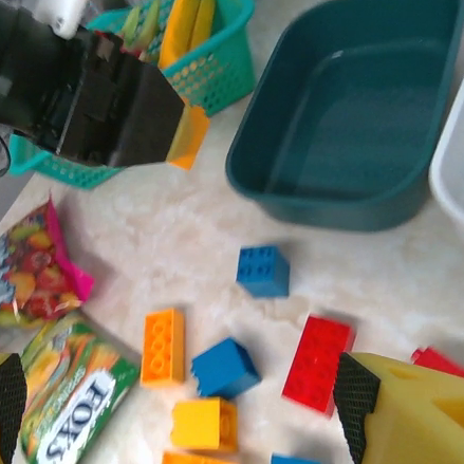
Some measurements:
Viewing this photo the right way up, on which side of the yellow brick at 205,423 does the small red plastic lego brick at 428,357 appear: right or left?
Right
Does the yellow brick at 205,423 sit sideways between the small red plastic lego brick at 428,357 and the image's right edge?
No
